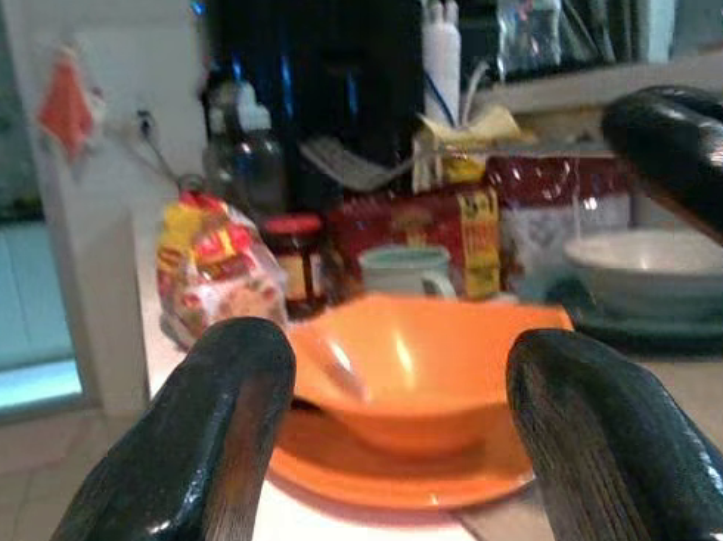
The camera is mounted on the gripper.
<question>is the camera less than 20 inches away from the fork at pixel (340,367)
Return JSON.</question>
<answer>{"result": true}</answer>
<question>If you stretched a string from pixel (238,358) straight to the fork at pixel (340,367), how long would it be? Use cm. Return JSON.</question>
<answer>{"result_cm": 31.9}</answer>
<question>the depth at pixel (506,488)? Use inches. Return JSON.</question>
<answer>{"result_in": 11.8}</answer>
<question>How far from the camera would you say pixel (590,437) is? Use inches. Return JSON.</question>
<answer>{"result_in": 2.9}</answer>
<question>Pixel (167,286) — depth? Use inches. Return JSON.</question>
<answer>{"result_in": 22.5}</answer>
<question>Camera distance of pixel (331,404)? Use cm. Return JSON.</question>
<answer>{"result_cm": 30.0}</answer>
